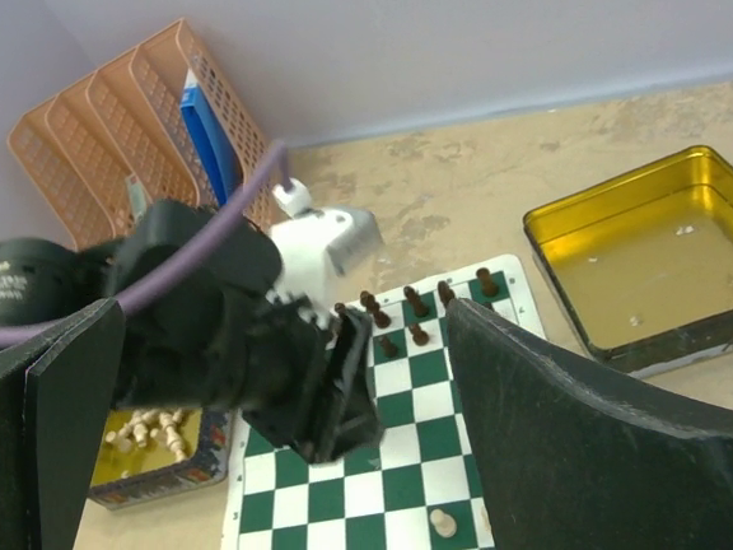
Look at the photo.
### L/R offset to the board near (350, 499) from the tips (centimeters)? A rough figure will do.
For the board near (350, 499): 6 centimeters to the right.

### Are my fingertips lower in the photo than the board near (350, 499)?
No.

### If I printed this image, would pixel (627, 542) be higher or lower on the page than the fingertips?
Pixel (627, 542) is lower in the image.

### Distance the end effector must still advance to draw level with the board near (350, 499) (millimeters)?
Looks like 54 millimeters.

